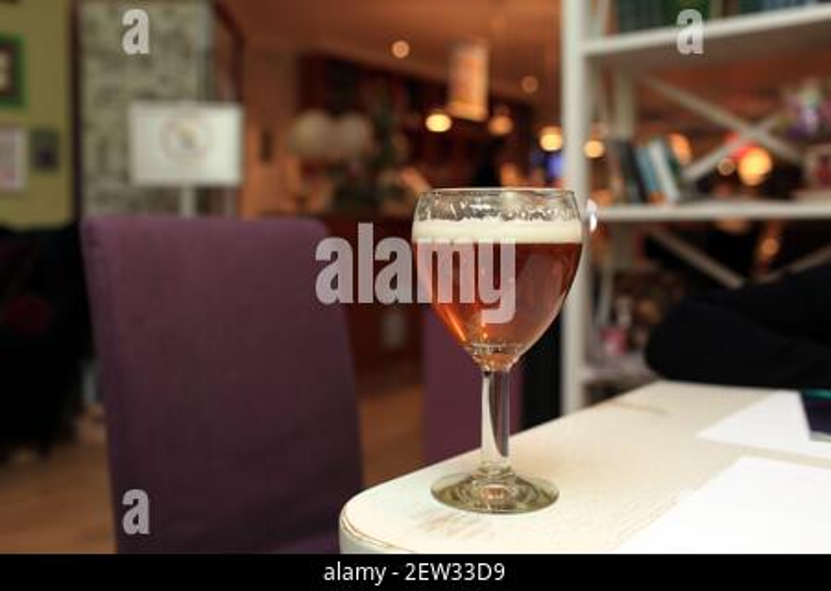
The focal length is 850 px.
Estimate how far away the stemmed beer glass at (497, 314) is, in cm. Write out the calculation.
Edges: (497, 188), (497, 513)
Physical span ≈ 20.4 cm
Apparent span = 513 − 188 = 325 px
Depth = focal length × physical span ÷ apparent span = 850 × 20.4 ÷ 325 = 53.4 cm
